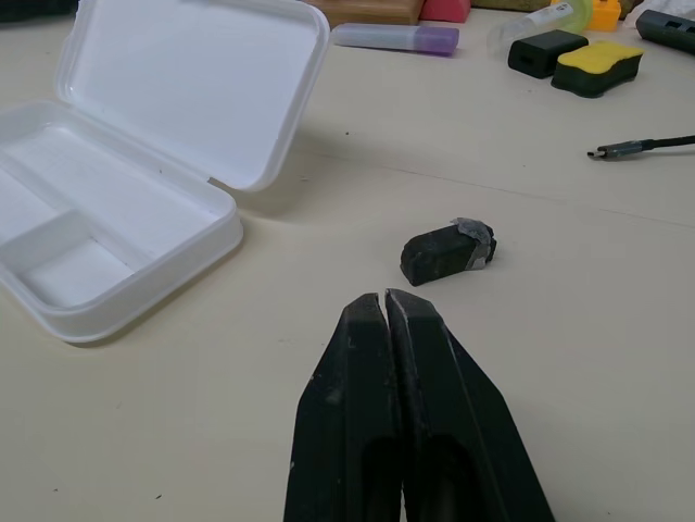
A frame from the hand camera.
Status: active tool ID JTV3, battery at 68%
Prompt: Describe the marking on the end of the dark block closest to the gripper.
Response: A ragged grey patch

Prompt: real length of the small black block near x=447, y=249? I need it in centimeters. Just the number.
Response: 4.2

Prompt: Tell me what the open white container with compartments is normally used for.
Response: Storing and sorting small items

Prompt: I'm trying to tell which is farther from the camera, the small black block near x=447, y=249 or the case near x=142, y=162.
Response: case

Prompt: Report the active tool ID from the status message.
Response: The active tool ID is JTV3.

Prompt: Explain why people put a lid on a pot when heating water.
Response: A lid traps heat and steam, so the water boils faster.

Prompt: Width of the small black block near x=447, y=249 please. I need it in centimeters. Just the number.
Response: 2.1

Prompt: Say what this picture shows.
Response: A dark gripper points at a small black block on a pale tabletop, with an open white case on the left and assorted small items at the back.

